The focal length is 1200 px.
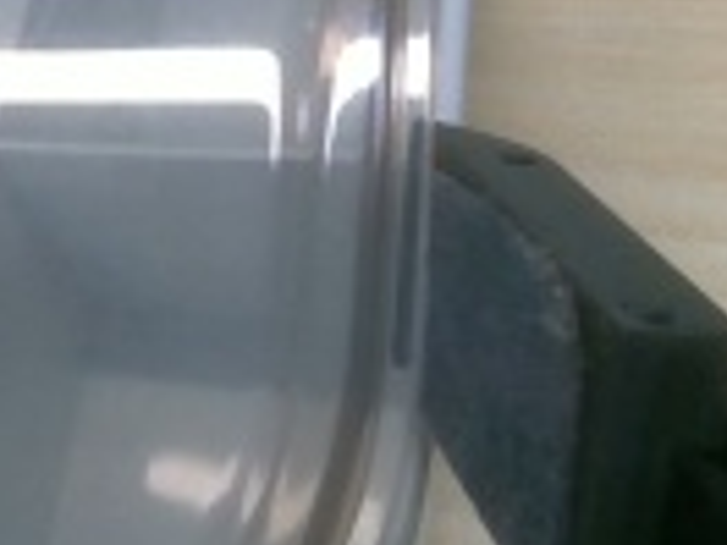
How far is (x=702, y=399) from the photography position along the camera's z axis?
0.269ft

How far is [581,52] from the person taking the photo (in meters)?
0.228

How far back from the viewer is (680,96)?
0.730ft

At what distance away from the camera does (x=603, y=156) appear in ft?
0.717

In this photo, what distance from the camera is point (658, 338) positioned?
80 millimetres
